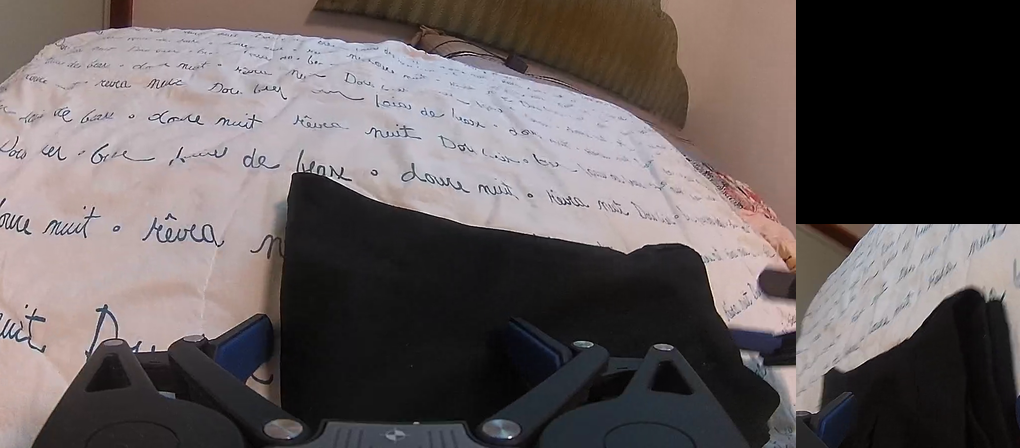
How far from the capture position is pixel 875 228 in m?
0.692

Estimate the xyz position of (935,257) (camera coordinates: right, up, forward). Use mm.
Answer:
(29, 85, 313)

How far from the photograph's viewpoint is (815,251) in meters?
1.540

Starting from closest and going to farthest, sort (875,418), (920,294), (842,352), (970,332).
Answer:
(970,332) < (875,418) < (920,294) < (842,352)

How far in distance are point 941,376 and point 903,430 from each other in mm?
46

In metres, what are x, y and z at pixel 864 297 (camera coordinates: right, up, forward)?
(-0.071, 0.061, 0.473)

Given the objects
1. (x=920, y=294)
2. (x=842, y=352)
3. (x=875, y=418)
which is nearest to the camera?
(x=875, y=418)

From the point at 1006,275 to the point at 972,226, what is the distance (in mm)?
98

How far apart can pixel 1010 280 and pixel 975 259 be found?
5.9 centimetres

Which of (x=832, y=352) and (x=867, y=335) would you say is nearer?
(x=867, y=335)

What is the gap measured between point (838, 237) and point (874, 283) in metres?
1.341

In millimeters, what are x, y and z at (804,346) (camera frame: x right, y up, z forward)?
(-261, -28, 719)

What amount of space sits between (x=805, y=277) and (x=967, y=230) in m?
1.291

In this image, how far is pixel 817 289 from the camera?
56.40 inches

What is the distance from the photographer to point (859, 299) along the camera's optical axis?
490mm

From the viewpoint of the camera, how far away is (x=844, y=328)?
19.43 inches

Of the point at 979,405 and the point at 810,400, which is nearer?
the point at 979,405

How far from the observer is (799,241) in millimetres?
1496

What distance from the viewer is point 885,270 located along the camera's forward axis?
444mm

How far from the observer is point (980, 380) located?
157mm

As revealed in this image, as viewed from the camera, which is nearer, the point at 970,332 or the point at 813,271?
the point at 970,332

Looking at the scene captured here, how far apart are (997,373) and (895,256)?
0.324 metres

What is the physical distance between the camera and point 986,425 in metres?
0.144
